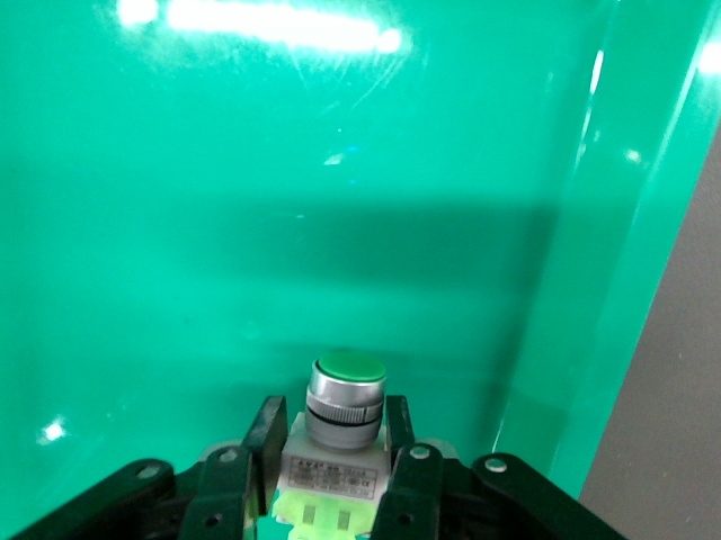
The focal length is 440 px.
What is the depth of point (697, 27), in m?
0.12
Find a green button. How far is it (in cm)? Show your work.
Location: (346, 366)
Endpoints: (319, 367), (384, 367)
Apparent span = 384 - 319 = 65 px
Physical span ≈ 2.4 cm
Depth = focal length · physical span / apparent span = 440 · 2.4 / 65 = 16.2 cm
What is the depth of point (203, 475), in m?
0.11
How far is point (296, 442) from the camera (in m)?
0.15
